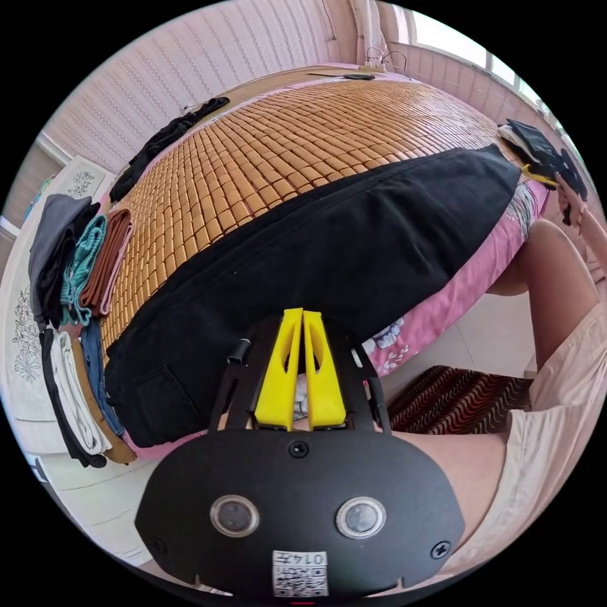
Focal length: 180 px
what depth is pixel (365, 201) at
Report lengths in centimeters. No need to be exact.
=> About 22 cm
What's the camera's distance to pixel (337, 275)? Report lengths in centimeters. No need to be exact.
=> About 20 cm
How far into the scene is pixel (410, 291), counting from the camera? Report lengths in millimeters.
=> About 194 mm
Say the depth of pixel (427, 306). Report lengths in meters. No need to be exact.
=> About 0.20 m
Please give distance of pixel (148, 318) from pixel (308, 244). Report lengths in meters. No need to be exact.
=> About 0.27 m
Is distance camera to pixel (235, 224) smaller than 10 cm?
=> No
